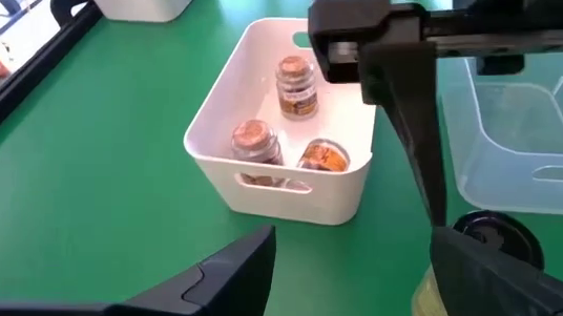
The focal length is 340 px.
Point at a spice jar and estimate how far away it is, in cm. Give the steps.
Location: (295, 75)
Endpoints: (292, 55), (300, 119)
Span in the image = sqrt((300 - 292)^2 + (119 - 55)^2) = 64 px
Physical span: about 6.4 cm
Depth = focal length * physical span / span in the image = 340 * 6.4 / 64 = 34.0 cm
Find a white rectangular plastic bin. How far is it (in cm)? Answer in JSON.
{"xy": [242, 100], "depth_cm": 33.4}
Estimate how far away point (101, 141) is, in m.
0.371
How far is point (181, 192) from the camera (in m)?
0.323
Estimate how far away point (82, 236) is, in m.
0.299
